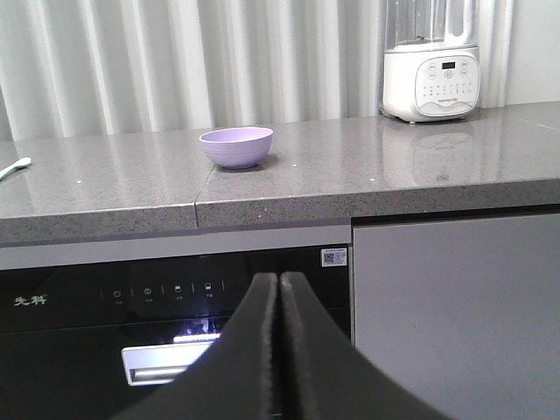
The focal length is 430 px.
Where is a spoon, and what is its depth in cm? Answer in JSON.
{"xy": [24, 162], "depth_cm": 92.6}
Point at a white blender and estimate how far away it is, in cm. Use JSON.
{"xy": [432, 69], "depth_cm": 98.8}
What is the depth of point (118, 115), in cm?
125.1
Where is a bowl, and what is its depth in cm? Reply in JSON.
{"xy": [238, 148], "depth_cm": 73.9}
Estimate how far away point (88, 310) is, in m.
0.698
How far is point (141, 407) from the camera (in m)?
0.060
